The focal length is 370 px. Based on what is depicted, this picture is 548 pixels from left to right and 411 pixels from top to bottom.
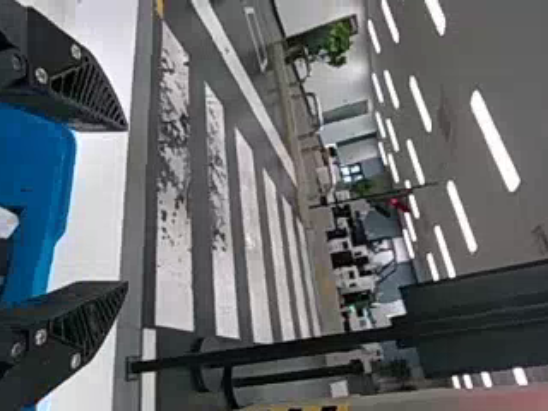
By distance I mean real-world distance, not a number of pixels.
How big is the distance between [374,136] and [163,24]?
9342 mm

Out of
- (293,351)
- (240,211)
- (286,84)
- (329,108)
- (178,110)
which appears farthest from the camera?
(329,108)

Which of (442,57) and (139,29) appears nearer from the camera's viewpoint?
(139,29)

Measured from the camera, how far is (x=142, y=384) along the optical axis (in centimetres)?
164.3

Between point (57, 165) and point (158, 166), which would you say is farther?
point (158, 166)

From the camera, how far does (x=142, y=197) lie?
1.987 metres

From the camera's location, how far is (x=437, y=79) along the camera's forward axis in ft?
19.637

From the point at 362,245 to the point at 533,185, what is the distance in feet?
22.254

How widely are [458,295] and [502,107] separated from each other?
3.348 metres

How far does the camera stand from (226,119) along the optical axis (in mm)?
3795

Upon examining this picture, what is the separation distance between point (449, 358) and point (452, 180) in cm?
576.7

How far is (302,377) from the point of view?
2.474 metres

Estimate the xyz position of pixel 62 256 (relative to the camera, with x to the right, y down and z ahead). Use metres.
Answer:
(-0.252, 0.060, 0.426)

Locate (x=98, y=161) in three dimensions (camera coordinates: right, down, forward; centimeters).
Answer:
(-25.9, -6.4, 53.1)

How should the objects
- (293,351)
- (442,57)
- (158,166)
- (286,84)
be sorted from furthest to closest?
(286,84)
(442,57)
(158,166)
(293,351)

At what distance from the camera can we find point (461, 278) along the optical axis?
1.464 m

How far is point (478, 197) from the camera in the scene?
5.370 meters

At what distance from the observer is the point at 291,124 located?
302.56 inches

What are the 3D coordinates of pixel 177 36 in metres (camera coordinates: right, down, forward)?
(-0.794, -1.381, 2.980)

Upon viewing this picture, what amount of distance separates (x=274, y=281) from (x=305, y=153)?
4.643 m

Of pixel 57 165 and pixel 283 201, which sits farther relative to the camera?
pixel 283 201

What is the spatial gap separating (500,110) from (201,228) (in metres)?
3.447

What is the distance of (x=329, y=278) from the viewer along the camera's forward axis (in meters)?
7.506
